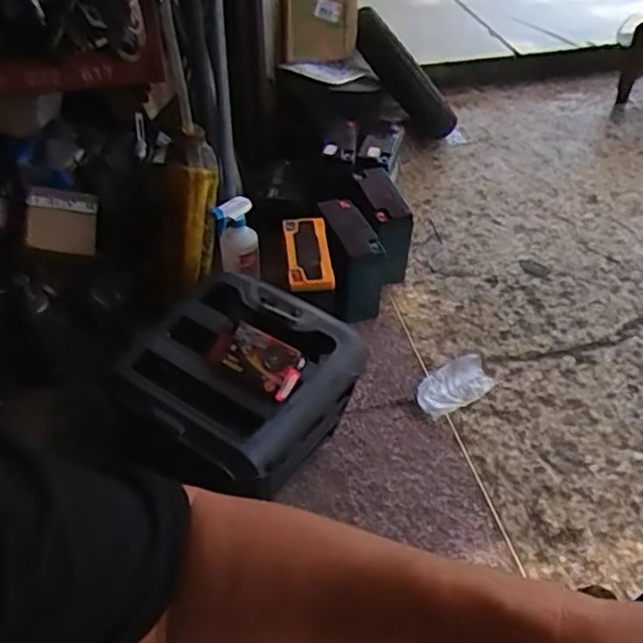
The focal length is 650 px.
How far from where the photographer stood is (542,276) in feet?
4.387

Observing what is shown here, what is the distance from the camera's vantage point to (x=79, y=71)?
107.6 centimetres

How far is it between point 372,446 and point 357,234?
1.216ft

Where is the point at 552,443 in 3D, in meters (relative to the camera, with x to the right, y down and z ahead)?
(0.374, 0.198, 1.060)

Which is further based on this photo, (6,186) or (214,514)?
(6,186)

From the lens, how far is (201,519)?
34.2cm

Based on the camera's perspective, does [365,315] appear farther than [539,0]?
No

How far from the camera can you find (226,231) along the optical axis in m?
1.179

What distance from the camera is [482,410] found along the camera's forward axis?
1.095m

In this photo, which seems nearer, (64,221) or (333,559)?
(333,559)

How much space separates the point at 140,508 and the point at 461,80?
1.810 m

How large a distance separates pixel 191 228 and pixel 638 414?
0.816m

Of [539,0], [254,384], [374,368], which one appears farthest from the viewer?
[539,0]

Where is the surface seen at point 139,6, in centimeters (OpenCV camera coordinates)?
(-28.4, -49.1, 101.2)

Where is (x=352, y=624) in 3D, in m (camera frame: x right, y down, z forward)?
(0.014, 0.136, 0.294)

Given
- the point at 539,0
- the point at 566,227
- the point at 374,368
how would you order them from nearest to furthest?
1. the point at 374,368
2. the point at 566,227
3. the point at 539,0

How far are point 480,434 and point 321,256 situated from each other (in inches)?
15.60

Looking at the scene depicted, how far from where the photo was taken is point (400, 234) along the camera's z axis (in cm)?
118.6

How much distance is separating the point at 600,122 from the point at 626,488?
3.867 feet

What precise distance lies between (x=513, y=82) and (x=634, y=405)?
1.145 m

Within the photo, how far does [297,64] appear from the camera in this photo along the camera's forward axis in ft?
4.832

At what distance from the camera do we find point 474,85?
74.16 inches

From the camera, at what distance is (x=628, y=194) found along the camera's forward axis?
153.2cm
